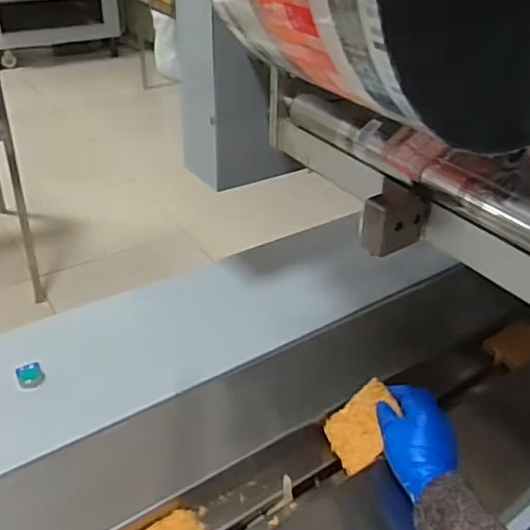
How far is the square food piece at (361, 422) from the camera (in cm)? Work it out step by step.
Edges: (333, 454), (395, 400)
Real span: about 9.4 cm
Apparent span = sqrt((395 - 333)^2 + (454 - 400)^2) = 82 px
Focal length: about 600 px
Distance = focal length * real span / apparent span = 600 * 9.4 / 82 = 68.8 cm
